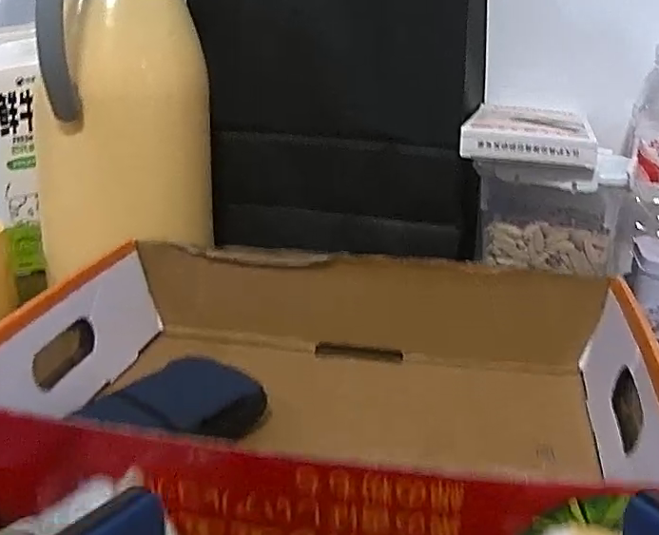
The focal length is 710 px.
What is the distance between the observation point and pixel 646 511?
11.5 centimetres

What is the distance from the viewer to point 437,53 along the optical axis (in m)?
0.515

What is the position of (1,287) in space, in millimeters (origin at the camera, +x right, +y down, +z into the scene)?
(-252, 11, 501)

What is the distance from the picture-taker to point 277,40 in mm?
567

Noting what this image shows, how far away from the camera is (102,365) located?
0.423m

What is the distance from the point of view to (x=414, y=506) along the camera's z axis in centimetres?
23.3

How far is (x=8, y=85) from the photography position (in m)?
0.582

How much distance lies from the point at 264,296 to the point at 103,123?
0.545 feet

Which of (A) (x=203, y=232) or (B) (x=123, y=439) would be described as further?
(A) (x=203, y=232)

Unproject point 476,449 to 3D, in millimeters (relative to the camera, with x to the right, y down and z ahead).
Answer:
(79, 97, 365)

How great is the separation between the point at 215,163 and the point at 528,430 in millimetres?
363

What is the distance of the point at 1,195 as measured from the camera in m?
0.609

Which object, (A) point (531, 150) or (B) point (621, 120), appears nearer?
(A) point (531, 150)

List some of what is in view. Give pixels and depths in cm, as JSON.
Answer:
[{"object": "dark blue pouch", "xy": [186, 398], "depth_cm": 35.4}]

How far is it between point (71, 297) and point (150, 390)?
0.085 metres

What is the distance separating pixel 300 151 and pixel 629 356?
33.0 cm

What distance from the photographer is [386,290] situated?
45.1 centimetres

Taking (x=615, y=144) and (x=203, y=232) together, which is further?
(x=615, y=144)
